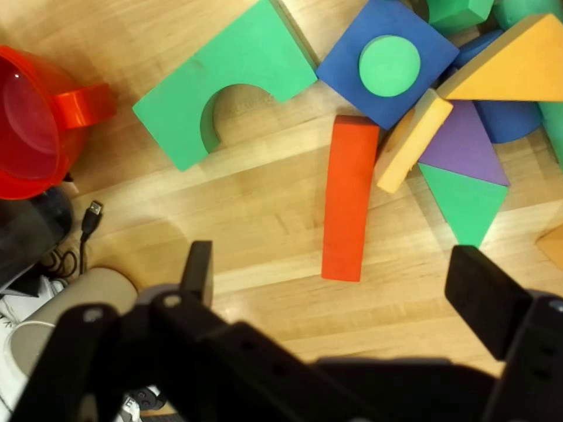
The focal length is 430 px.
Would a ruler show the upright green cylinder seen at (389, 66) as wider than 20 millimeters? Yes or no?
Yes.

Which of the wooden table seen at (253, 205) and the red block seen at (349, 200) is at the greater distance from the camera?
The wooden table.

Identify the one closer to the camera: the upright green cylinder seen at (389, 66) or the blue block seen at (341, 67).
The upright green cylinder.

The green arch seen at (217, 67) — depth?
Around 35.5 centimeters.

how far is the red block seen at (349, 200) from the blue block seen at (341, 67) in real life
Around 11.2 centimeters.

